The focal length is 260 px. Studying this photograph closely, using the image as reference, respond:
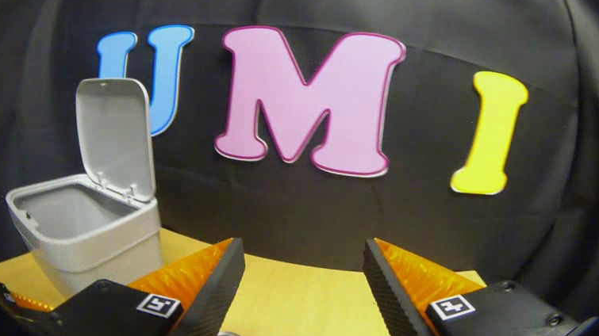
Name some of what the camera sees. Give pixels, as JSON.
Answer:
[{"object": "bin", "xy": [85, 234]}]

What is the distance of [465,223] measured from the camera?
48.9 cm

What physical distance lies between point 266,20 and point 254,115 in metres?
0.221

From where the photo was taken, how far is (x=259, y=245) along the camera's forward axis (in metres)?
0.592

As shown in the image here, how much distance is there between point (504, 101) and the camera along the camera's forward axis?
393mm

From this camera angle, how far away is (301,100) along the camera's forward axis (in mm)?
439

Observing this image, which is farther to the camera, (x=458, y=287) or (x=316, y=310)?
(x=316, y=310)

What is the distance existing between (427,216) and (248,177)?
1.291 ft

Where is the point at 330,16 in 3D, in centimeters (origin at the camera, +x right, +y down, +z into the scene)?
(6.1, -32.6, 40.0)

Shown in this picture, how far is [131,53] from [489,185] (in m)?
0.926

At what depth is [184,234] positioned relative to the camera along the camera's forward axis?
2.084 feet

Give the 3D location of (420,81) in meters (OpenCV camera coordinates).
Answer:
(0.227, -0.178, 0.408)

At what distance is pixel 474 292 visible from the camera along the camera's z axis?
0.070 m

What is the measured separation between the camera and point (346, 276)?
58.7 centimetres

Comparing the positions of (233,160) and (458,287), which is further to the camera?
(233,160)

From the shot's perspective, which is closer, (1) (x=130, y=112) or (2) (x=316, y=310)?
(1) (x=130, y=112)

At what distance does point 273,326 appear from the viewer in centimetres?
39.7
